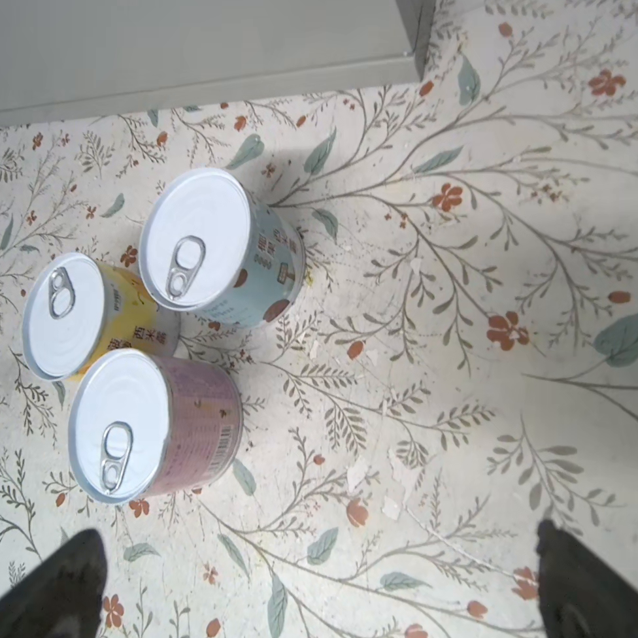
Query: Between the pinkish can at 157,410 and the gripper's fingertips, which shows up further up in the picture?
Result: the pinkish can at 157,410
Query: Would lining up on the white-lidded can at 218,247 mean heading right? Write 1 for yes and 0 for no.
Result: 0
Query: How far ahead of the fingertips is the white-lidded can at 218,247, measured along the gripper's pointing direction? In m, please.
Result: 0.156 m
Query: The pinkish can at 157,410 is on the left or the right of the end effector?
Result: left
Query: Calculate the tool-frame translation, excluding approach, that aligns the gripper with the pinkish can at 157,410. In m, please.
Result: left 0.082 m / down 0.057 m
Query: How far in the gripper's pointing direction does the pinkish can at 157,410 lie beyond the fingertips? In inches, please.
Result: 4.5 in
